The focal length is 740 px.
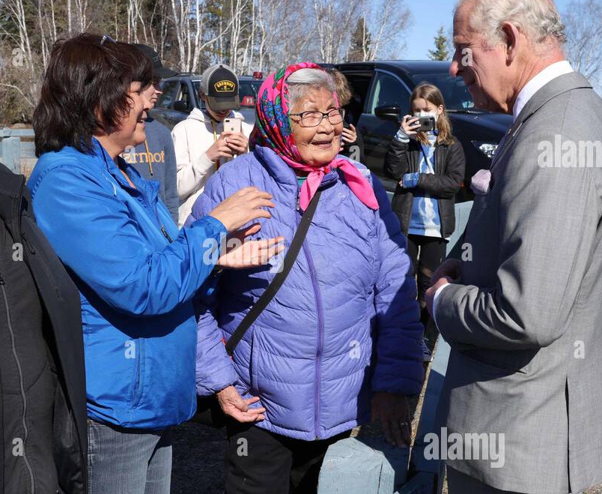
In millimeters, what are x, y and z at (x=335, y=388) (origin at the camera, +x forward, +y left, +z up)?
(2545, -119, -488)

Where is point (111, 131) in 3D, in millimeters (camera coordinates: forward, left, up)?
(2252, 579, 353)

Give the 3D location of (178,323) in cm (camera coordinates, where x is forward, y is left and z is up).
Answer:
(227, 38, -24)

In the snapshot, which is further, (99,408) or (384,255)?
(384,255)

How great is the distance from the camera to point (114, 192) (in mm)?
2125

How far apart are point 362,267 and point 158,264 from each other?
799 millimetres

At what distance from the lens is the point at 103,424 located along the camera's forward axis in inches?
84.7

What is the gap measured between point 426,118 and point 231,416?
3.83m

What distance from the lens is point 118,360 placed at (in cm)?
212

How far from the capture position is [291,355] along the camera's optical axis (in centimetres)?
250

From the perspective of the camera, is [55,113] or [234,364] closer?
[55,113]

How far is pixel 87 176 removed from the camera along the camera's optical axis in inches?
81.9

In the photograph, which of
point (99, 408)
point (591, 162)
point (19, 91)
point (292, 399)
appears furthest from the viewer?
point (19, 91)

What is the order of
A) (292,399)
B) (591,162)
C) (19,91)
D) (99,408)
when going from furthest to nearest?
1. (19,91)
2. (292,399)
3. (99,408)
4. (591,162)

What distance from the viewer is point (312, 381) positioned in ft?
8.24

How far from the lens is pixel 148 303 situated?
2057 mm

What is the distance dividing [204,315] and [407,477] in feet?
2.83

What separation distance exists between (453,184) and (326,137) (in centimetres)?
330

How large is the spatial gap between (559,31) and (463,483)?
119cm

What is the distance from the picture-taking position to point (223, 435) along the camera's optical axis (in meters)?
4.69

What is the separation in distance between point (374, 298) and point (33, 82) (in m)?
30.4

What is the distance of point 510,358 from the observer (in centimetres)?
186
